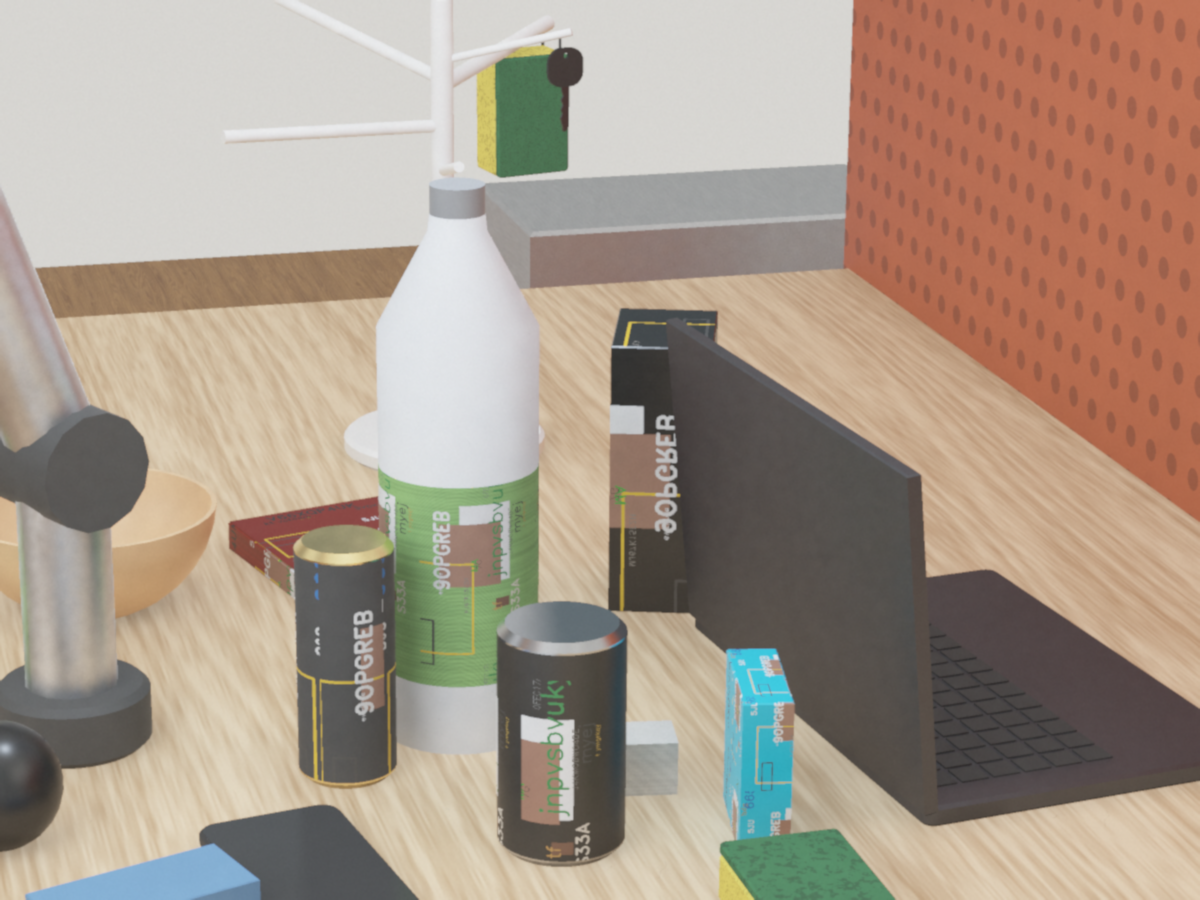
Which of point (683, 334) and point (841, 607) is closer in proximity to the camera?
point (841, 607)

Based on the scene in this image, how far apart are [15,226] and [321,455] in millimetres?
626

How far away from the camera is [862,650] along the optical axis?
159.0 centimetres

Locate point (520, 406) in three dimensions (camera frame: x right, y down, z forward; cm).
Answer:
(-4.3, -2.3, 160.2)

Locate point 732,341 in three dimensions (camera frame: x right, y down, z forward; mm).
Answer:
(108, -88, 2430)

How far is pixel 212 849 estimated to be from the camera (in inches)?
57.81

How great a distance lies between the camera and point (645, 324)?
184.8 cm

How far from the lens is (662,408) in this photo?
1.811 metres

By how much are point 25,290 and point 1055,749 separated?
1.978 feet

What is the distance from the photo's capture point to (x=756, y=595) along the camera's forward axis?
1.717 metres

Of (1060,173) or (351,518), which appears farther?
(1060,173)

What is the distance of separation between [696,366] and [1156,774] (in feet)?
1.156

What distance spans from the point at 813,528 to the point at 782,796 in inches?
6.64

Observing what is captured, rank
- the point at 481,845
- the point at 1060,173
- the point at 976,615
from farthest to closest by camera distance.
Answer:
the point at 1060,173
the point at 976,615
the point at 481,845

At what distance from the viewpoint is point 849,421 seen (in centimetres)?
222.9

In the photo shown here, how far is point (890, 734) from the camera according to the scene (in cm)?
157.8

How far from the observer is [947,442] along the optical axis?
218.3cm
